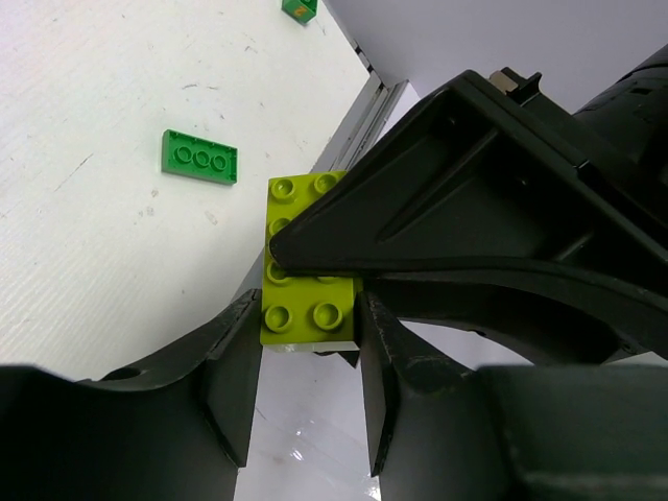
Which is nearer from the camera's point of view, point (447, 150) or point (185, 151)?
point (447, 150)

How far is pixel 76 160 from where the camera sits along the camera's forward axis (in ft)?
0.931

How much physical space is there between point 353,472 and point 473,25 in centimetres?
54.7

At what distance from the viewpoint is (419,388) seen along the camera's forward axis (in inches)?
2.45

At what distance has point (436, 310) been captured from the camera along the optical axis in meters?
0.167

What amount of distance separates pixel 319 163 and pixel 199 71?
15.5 cm

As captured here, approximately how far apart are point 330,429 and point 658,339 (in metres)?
0.365

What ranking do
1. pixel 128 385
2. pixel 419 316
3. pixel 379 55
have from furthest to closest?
pixel 379 55, pixel 419 316, pixel 128 385

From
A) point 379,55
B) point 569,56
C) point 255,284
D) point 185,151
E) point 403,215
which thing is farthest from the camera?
point 379,55

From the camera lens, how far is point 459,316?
16.6 centimetres

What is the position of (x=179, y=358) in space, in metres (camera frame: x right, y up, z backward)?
(-0.031, -0.022, -0.085)

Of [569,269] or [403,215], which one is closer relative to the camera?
[569,269]

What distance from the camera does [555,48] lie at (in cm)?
48.9

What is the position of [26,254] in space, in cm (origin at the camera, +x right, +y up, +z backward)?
(-19.1, 0.0, -25.9)

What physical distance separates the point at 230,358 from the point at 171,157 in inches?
10.77

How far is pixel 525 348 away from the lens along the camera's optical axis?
0.167 m

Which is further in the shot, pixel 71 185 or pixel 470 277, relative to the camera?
pixel 71 185

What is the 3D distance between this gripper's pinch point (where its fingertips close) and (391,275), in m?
0.036

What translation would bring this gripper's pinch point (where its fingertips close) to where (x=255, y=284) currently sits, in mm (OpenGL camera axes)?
(-60, -11, -230)

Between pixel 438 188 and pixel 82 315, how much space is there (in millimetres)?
260

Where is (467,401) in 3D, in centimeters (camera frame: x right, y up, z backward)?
(1.4, -1.5, -4.1)

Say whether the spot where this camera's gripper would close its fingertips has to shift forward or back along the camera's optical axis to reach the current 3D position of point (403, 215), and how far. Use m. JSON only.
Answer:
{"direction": "back", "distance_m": 0.023}

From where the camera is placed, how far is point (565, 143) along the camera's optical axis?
0.372 feet

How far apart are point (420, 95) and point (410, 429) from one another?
625 mm

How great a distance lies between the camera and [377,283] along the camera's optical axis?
0.565 ft

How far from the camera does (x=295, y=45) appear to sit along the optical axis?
44.5 centimetres

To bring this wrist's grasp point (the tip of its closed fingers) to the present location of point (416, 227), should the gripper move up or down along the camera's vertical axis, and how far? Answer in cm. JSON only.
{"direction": "up", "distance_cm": 2.5}
